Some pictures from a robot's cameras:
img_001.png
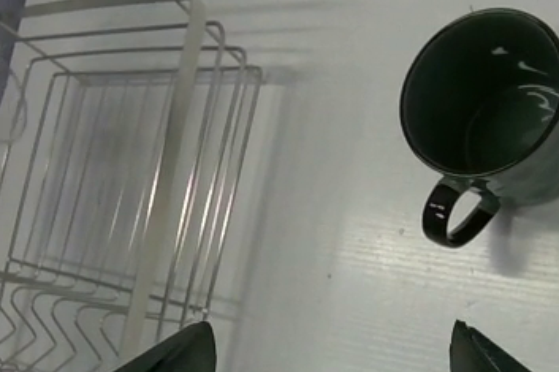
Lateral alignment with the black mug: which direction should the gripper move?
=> Right
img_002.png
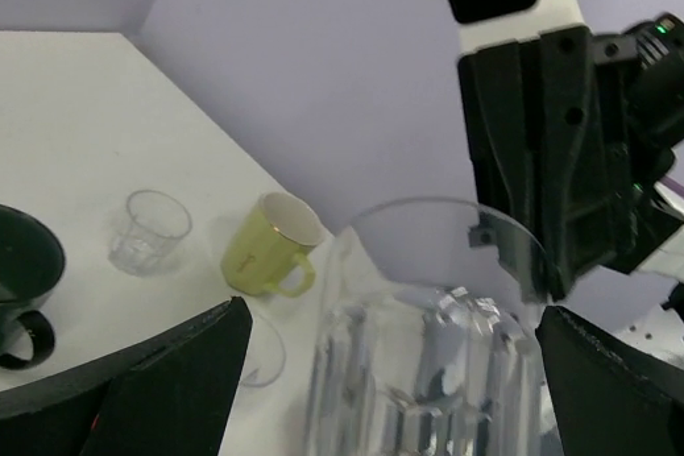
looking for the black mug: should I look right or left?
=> Left
